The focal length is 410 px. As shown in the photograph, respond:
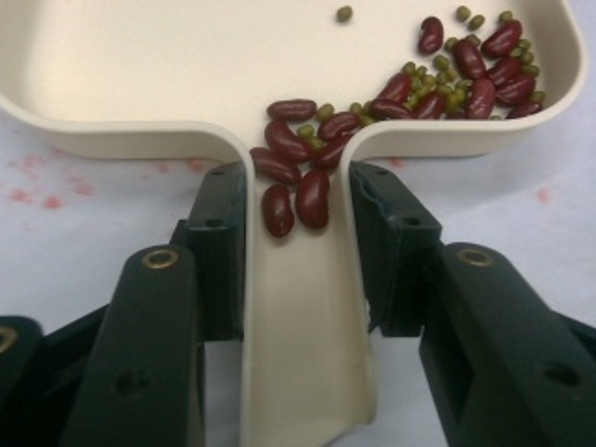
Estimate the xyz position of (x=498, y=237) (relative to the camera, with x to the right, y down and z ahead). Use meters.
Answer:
(0.058, 0.004, 0.120)

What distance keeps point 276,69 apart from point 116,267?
7.7cm

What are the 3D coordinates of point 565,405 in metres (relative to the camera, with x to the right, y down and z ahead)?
(0.029, 0.020, 0.045)

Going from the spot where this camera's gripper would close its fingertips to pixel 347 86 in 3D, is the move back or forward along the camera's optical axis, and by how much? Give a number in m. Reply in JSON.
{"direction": "forward", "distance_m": 0.019}

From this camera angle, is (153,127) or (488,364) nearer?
(488,364)

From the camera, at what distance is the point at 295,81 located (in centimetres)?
12.7

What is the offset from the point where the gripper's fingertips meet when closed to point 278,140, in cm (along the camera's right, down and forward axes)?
(-0.4, -1.8, 0.1)

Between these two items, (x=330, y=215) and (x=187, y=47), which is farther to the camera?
(x=187, y=47)

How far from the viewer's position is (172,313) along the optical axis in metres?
0.056

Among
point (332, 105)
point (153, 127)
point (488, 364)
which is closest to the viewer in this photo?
point (488, 364)

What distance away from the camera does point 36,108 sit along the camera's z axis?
114mm

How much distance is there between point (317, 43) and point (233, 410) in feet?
0.370

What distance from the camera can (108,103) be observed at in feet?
0.388

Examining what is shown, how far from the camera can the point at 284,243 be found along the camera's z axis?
105mm

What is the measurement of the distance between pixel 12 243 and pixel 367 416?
0.341 ft

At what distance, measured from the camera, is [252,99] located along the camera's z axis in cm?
12.2

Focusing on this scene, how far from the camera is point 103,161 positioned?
4.70 inches

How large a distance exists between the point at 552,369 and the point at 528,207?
0.284ft

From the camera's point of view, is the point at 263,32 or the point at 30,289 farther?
the point at 263,32

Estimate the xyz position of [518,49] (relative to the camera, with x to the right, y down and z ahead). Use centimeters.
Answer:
(6.9, -5.5, 13.0)

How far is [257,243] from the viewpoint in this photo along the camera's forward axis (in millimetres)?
104

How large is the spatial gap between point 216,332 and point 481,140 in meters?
0.083

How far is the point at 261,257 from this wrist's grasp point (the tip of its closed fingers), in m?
0.016

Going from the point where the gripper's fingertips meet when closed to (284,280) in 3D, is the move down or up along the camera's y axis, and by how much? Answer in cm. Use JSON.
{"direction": "down", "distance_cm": 1.9}

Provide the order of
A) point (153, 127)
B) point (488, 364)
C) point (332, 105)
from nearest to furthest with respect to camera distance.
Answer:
point (488, 364) → point (153, 127) → point (332, 105)

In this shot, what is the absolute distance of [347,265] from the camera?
0.098 m

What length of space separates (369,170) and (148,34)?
3.54 inches
